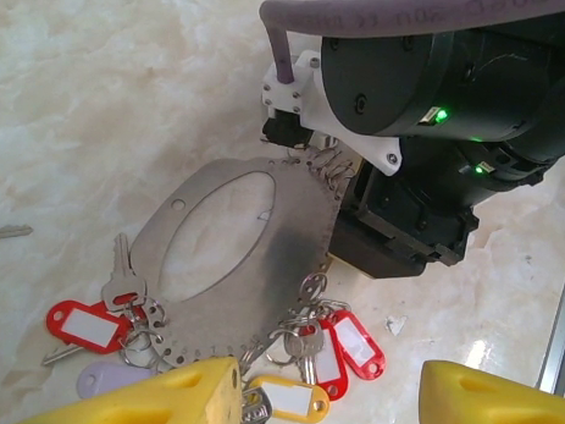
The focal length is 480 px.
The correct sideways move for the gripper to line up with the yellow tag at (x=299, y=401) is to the left.
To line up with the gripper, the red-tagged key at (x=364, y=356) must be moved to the left in this image.
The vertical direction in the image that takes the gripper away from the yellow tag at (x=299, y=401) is up.
